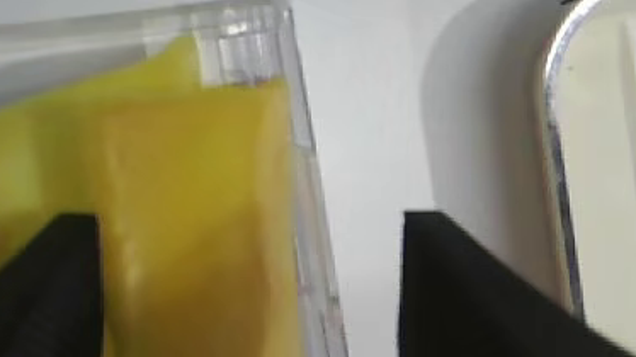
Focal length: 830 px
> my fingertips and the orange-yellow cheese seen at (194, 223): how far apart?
1.2 centimetres.
